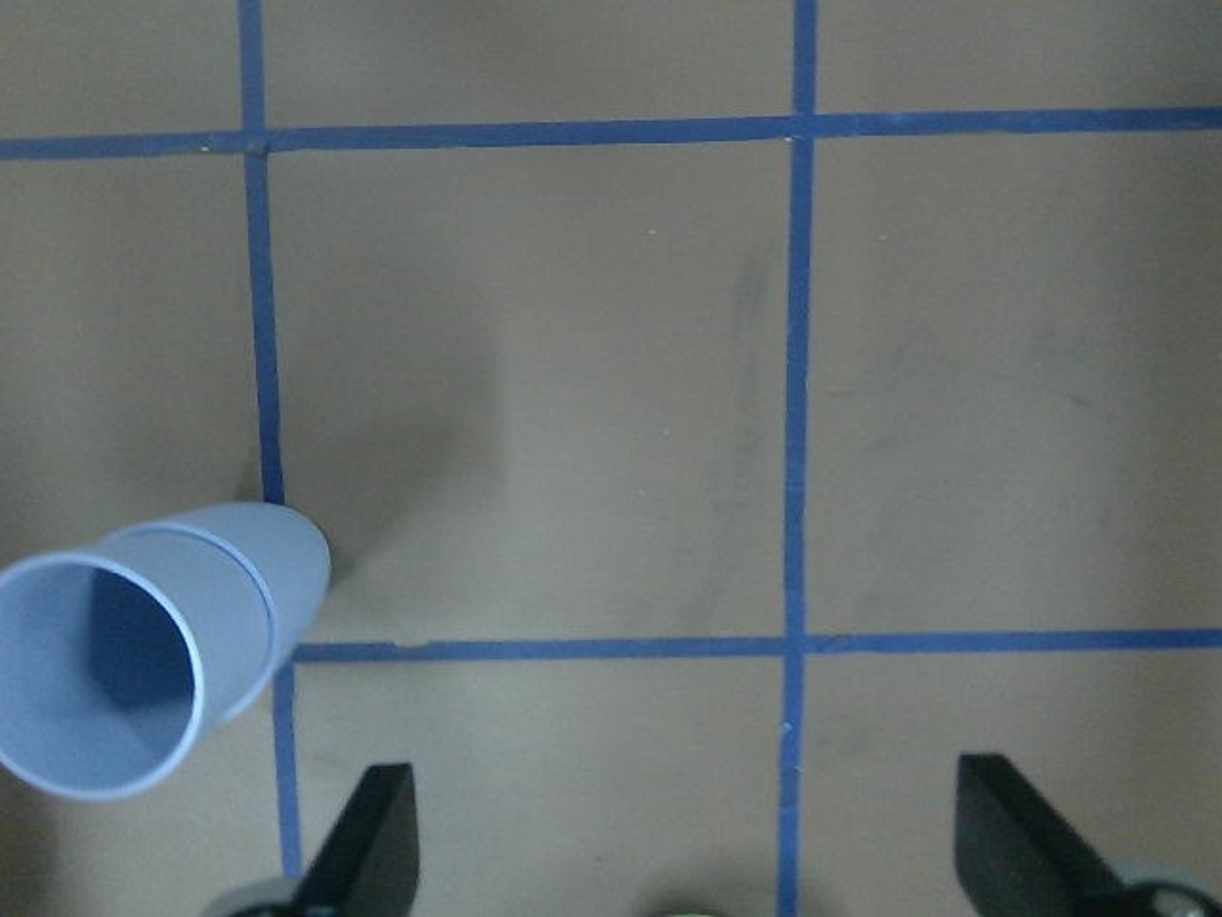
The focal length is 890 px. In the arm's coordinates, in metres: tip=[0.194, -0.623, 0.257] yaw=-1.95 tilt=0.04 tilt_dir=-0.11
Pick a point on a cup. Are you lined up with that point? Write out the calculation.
Cup: pixel (142, 635)
Where the gripper would land: (648, 542)
Error right in the image ~ -0.202 m
Error up in the image ~ -0.021 m
Image right, in the arm's axes = (cos(yaw), sin(yaw)) = (cos(-1.95), sin(-1.95)) = (-0.370, -0.929)
Image up, in the arm's axes = (-sin(yaw), cos(yaw)) = (0.929, -0.370)
Move = error right * image right + error up * image up = -0.202 * (-0.370, -0.929) + (-0.021) * (0.929, -0.370) = (0.055, 0.195) m
New position = tip + move = (0.194, -0.623) + (0.055, 0.195) = (0.249, -0.428) m
Distance to move = sqrt(0.055**2 + 0.195**2) = 0.203 m
Lined up (within 0.02 m)? 0.203 >= 0.02, so no
